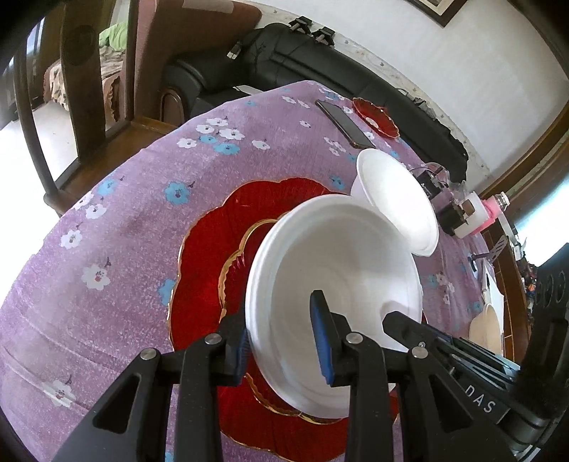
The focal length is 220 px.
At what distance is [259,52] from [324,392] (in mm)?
1602

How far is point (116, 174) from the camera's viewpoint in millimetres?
143

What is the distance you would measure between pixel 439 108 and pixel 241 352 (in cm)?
186.7

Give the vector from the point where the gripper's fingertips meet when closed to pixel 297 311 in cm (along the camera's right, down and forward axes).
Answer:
(0.9, 1.1, 0.4)

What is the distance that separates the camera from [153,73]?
73.0 cm

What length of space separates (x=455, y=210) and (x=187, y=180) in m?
0.491

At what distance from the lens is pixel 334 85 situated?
1105 mm

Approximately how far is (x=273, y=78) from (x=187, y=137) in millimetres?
1299

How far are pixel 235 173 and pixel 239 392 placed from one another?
6.87 inches

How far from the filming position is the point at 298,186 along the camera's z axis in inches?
6.62

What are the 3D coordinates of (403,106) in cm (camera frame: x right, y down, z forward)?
(78.9, -87.7, 108.5)

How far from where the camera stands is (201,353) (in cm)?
6.8

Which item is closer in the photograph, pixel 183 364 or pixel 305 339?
pixel 183 364

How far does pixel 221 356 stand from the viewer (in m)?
0.073

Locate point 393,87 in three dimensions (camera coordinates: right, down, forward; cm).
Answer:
(76.6, -106.4, 110.9)

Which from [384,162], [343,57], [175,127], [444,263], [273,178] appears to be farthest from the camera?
[343,57]

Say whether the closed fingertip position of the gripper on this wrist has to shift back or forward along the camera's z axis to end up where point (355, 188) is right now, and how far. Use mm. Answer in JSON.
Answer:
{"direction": "forward", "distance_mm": 101}

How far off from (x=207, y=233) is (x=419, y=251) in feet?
0.680

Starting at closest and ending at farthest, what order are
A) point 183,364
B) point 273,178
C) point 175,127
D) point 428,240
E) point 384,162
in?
point 183,364 < point 273,178 < point 428,240 < point 384,162 < point 175,127

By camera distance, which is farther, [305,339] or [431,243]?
[431,243]

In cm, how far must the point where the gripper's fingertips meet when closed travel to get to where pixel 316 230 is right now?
4.7

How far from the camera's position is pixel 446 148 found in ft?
3.716

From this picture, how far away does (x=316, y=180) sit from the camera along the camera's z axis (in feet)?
0.822

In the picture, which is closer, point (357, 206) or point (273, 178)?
point (357, 206)

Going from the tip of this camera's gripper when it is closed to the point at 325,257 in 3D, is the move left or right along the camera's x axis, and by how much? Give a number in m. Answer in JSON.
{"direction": "right", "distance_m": 0.030}

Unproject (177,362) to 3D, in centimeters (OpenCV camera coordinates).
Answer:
(-4.1, 4.7, 6.7)

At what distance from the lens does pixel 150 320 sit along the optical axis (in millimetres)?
112
